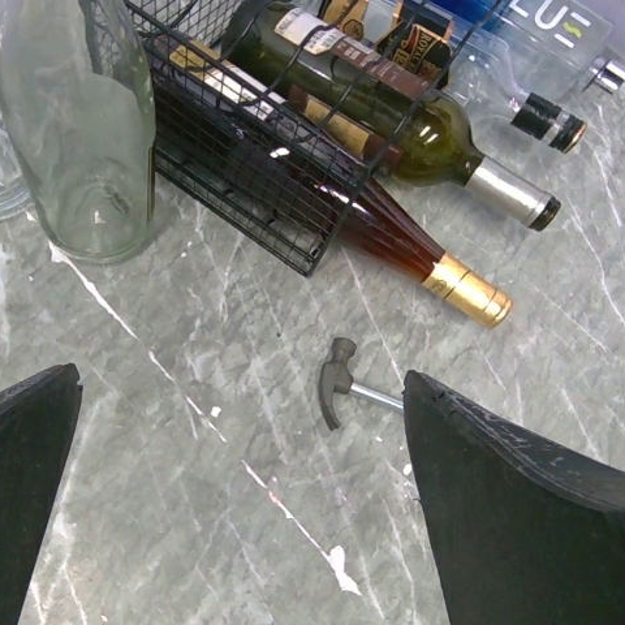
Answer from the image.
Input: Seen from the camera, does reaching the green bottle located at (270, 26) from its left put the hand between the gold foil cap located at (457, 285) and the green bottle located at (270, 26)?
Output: no
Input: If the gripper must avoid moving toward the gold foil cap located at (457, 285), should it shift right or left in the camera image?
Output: left
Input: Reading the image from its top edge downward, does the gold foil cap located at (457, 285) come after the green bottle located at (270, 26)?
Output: yes
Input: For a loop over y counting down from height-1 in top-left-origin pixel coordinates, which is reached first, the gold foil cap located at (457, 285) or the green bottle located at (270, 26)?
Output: the gold foil cap
